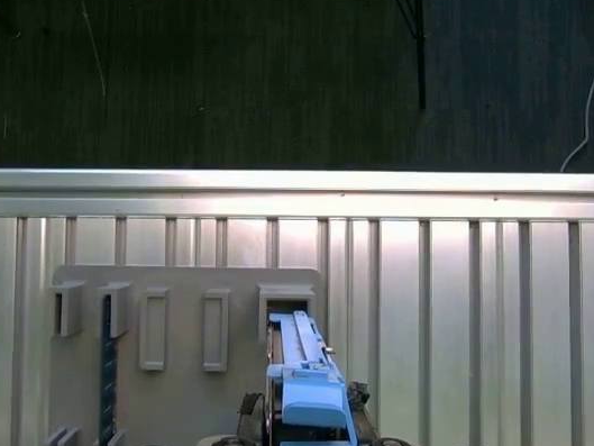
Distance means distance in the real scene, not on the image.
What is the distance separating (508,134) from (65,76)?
3.832ft

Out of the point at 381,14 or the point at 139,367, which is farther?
the point at 381,14

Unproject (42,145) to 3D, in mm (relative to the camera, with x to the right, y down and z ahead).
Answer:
(-661, -201, 1111)

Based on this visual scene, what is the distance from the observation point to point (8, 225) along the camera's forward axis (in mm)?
331

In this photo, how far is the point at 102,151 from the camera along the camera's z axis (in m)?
1.116

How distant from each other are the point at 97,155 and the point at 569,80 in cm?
126.1

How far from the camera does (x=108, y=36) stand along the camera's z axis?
1.129 m

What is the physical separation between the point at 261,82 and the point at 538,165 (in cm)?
75.8

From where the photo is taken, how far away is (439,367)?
0.348 meters

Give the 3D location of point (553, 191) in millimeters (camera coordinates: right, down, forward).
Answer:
(202, -25, 359)

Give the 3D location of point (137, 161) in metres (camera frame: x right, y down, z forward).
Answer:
(-0.410, -0.159, 1.119)

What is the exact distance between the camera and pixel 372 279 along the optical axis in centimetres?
35.0

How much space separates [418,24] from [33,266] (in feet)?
3.315

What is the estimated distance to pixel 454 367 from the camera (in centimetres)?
34.9

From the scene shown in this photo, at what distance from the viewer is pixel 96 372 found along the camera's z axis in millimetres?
325

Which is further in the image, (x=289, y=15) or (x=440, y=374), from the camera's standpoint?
(x=289, y=15)

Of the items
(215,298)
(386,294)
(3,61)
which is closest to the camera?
(215,298)

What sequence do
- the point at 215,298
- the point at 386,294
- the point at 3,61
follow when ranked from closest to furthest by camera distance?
the point at 215,298, the point at 386,294, the point at 3,61

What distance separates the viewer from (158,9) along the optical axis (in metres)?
1.140

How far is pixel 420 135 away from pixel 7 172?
1.017 metres

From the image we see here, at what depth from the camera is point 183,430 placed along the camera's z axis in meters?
0.328

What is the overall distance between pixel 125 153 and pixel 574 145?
1.176 meters

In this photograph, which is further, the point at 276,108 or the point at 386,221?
the point at 276,108
